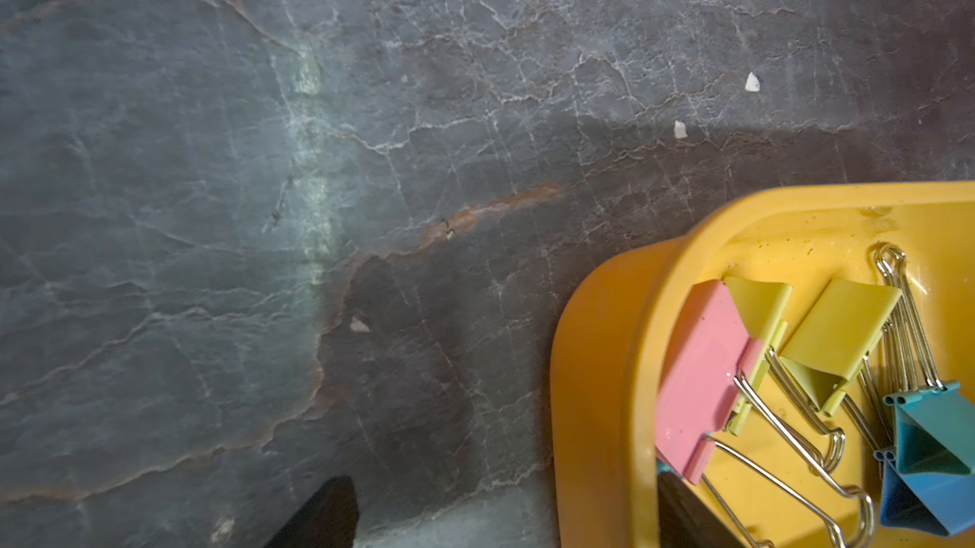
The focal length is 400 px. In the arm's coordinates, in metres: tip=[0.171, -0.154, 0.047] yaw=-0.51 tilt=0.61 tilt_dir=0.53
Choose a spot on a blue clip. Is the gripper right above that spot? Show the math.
Blue clip: pixel (950, 439)
Where the gripper would land: (460, 431)
Error right in the image: about 0.208 m
Error up in the image: about -0.015 m
Image right, in the arm's axes = (cos(yaw), sin(yaw)) = (cos(-0.51), sin(-0.51)) = (0.873, -0.488)
Image up, in the arm's axes = (-sin(yaw), cos(yaw)) = (0.488, 0.873)
Move = error right * image right + error up * image up = 0.208 * (0.873, -0.488) + (-0.015) * (0.488, 0.873) = (0.174, -0.115) m
Target = tip + move = (0.171, -0.154) + (0.174, -0.115) = (0.345, -0.269) m
Distance to move = sqrt(0.174^2 + (-0.115)^2) = 0.209 m
Lined up (within 0.02 m)? 0.209 >= 0.02, so no
